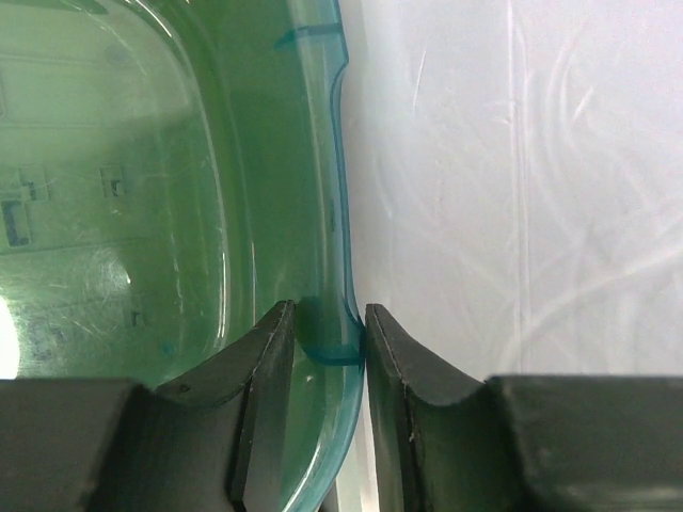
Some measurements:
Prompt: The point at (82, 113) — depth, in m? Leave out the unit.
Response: 0.197

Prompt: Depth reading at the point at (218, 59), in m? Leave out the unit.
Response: 0.177

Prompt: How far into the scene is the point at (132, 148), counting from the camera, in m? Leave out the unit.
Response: 0.206

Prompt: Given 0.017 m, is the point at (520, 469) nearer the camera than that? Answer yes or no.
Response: no

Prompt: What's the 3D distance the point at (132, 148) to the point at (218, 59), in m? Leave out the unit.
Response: 0.066

